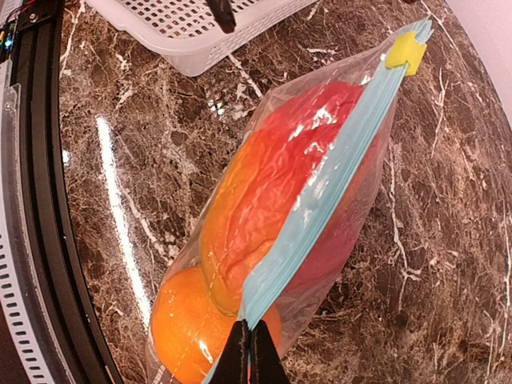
Prompt: Reading the image from its left edge, does the yellow zip slider come later than the light blue zip strip?
Response: Yes

Prompt: Scanning the picture right to left like Arabic text, which would you reach first, the light blue zip strip or the yellow zip slider?
Response: The yellow zip slider

Prompt: Scanning the photo from top to bottom, do you reach the yellow zip slider after the light blue zip strip?
Response: No

